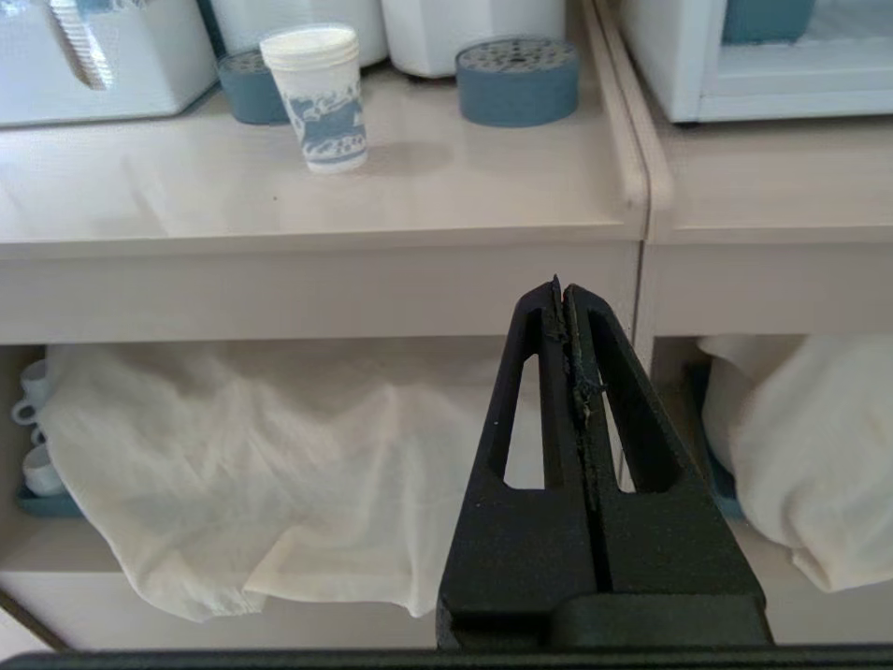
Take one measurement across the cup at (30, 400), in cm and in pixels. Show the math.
Real size ≈ 9.8 cm
Opposite edges: (24, 425), (42, 360)
Size in pixels = √((42 − 24)² + (425 − 360)²) = 67 px
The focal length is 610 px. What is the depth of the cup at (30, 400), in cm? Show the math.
Depth = focal length × real size / size in pixels = 610 × 9.8 / 67 = 89.2 cm
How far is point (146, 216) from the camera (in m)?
0.466
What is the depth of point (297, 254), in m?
0.445
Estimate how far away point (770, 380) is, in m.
0.649
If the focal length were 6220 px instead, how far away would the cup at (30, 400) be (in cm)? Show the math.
Depth = focal length × real size / size in pixels = 6220 × 9.8 / 67 = 909.8 cm
